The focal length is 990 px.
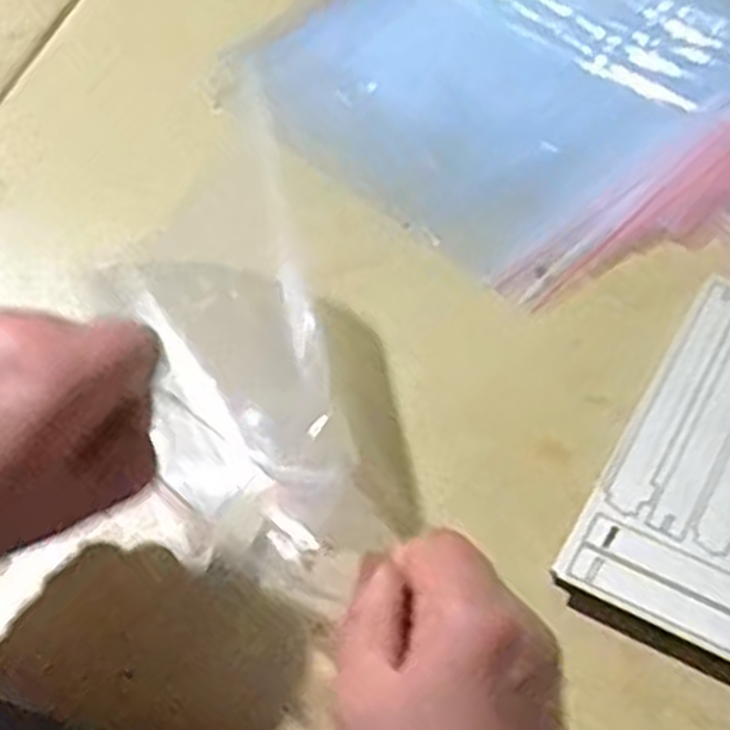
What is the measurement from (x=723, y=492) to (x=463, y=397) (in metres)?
0.12

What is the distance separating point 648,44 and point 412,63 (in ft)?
0.43

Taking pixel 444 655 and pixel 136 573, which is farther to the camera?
pixel 136 573

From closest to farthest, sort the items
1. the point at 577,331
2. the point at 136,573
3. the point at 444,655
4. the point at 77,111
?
the point at 444,655
the point at 136,573
the point at 577,331
the point at 77,111

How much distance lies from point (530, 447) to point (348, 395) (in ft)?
0.28

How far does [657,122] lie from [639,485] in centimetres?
23.1

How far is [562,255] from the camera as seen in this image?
0.52 m

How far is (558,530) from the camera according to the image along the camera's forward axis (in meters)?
0.42

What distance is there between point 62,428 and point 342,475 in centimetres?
15.5

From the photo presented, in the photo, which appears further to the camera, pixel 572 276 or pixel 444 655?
pixel 572 276

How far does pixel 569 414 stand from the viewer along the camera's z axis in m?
0.46

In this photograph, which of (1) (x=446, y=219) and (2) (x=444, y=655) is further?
(1) (x=446, y=219)

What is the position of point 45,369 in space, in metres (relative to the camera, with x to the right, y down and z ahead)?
(-0.102, 0.002, 0.310)

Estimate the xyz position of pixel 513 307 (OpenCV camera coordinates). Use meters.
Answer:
(0.070, -0.025, 0.500)

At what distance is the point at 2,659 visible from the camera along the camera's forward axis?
0.38 m

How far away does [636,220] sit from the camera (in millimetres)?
532

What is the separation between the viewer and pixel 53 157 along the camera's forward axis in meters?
0.55

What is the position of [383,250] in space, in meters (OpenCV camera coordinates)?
(0.007, -0.054, 0.510)

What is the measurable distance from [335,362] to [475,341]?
0.07 metres

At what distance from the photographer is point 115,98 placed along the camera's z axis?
575mm

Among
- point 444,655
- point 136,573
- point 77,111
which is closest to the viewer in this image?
point 444,655

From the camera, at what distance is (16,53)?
60.8 cm

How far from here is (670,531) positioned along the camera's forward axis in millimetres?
414
